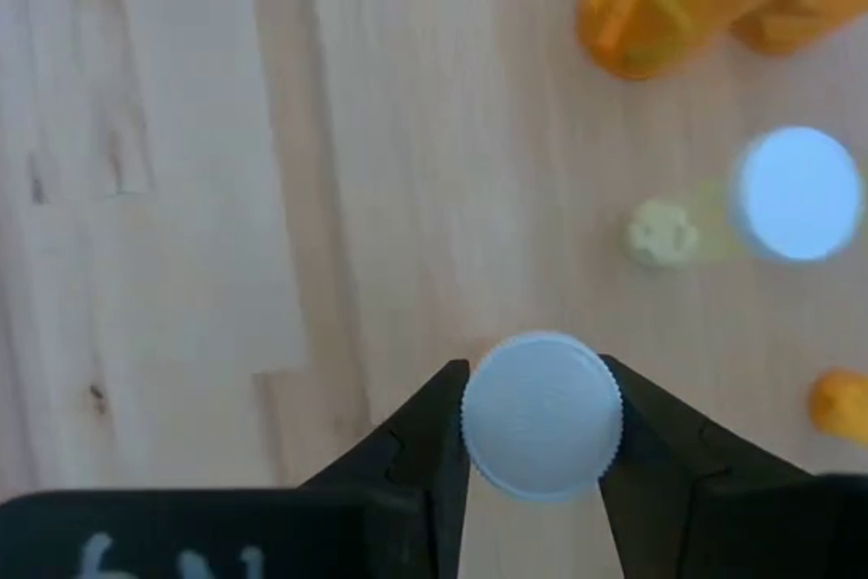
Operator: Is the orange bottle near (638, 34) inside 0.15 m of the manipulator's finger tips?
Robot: Yes.
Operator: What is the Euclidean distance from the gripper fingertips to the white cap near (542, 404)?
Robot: Straight-line range from the fingertips to the white cap near (542, 404): 2.4 cm.
